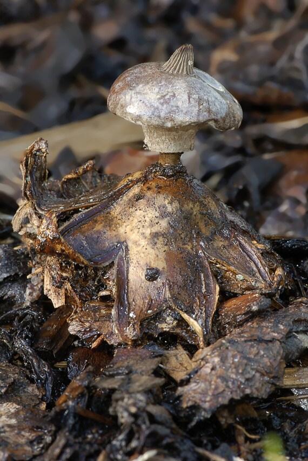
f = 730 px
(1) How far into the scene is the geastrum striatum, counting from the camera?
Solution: 13.8 centimetres
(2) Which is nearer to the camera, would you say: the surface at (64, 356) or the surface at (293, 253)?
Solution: the surface at (64, 356)
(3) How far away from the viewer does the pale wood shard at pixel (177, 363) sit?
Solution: 12.9 centimetres
